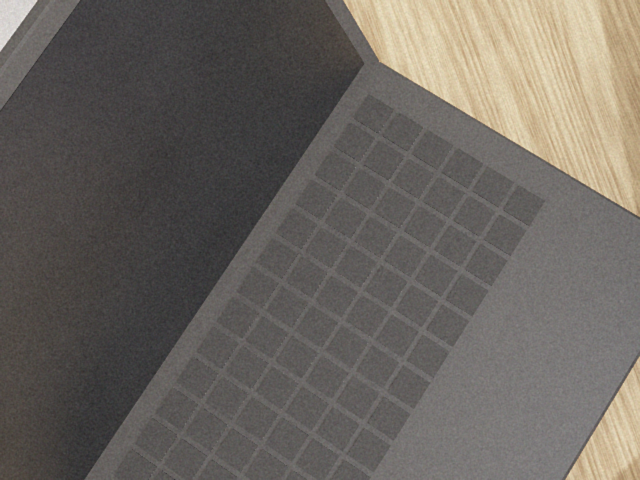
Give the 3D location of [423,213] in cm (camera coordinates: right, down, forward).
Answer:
(5.5, -1.4, 44.2)

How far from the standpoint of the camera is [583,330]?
0.429 meters

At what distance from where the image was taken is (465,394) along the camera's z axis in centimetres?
42.7

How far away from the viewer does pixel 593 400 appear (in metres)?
0.423

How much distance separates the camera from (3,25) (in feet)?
4.787

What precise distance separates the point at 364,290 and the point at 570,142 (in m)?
0.141

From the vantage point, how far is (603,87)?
0.461 metres

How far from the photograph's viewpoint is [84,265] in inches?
14.07

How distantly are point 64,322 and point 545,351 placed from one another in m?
0.239

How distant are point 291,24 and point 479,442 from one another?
228mm

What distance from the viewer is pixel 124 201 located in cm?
35.9

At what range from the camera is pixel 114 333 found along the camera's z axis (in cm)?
39.1

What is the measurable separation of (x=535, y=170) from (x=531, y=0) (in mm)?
103

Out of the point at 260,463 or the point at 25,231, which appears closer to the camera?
the point at 25,231

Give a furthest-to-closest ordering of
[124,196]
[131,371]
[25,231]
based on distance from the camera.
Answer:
[131,371]
[124,196]
[25,231]

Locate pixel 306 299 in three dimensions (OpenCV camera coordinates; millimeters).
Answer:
(-7, 32, 439)

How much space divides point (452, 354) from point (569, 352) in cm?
6.0

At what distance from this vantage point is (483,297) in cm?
43.3

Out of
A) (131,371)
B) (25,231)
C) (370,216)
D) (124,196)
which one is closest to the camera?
(25,231)

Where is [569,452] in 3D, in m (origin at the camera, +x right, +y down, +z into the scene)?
(0.126, 0.108, 0.419)

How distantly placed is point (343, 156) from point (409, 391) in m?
0.130

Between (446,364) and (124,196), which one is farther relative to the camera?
(446,364)
